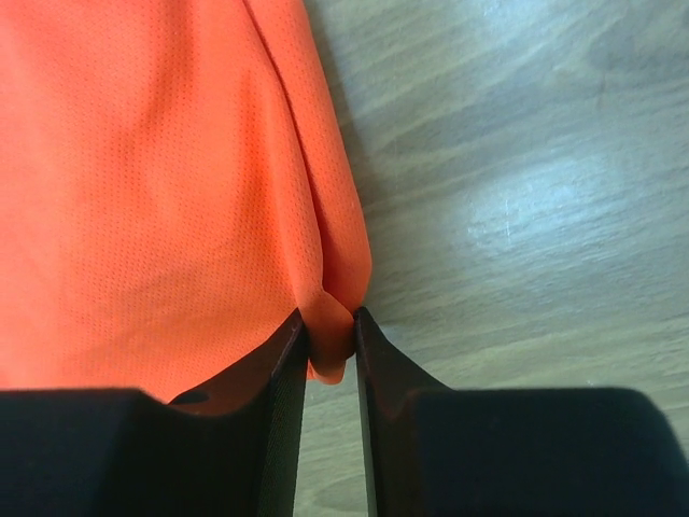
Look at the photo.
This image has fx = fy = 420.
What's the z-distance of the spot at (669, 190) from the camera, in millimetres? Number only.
120

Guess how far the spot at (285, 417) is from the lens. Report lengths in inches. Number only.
3.9

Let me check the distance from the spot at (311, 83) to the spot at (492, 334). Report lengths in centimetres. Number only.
10.1

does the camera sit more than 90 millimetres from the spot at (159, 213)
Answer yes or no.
Yes

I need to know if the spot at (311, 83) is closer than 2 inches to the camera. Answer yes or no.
No

